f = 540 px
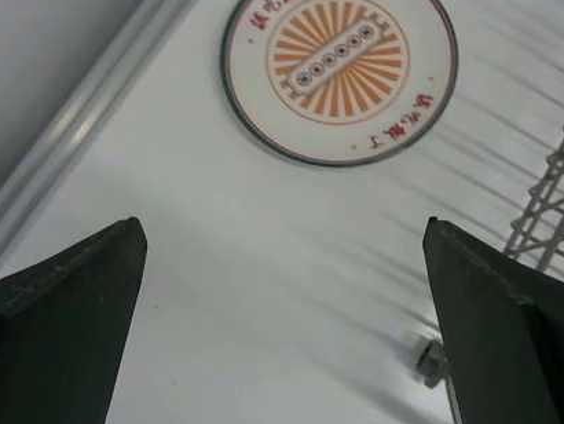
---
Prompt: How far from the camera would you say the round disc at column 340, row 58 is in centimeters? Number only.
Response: 46

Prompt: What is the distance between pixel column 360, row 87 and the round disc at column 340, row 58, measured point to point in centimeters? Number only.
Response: 3

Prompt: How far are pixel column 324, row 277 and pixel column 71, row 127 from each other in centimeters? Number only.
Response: 27

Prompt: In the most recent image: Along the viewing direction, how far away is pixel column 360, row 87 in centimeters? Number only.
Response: 45

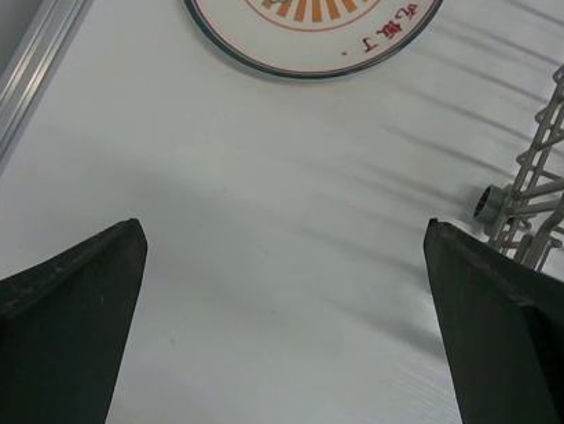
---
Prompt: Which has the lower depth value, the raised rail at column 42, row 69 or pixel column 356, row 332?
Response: pixel column 356, row 332

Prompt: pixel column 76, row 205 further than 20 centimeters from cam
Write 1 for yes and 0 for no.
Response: 1

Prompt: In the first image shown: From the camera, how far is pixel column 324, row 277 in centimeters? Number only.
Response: 43

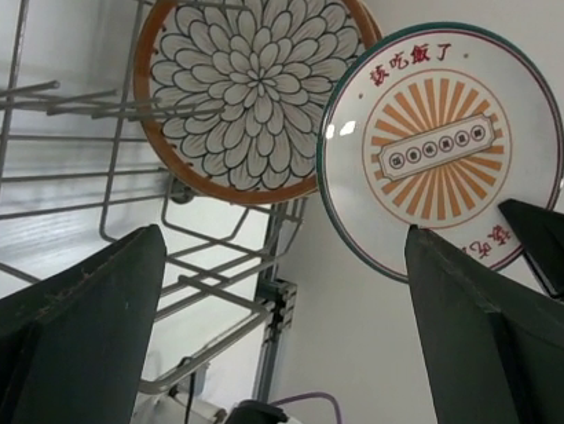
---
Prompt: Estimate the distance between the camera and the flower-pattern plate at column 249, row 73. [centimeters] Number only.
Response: 45

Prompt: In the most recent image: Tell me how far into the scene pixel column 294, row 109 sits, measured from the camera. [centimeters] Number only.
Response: 45

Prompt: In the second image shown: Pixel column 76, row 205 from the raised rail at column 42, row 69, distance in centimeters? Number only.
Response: 12

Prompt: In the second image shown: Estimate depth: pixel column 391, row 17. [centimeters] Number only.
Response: 37

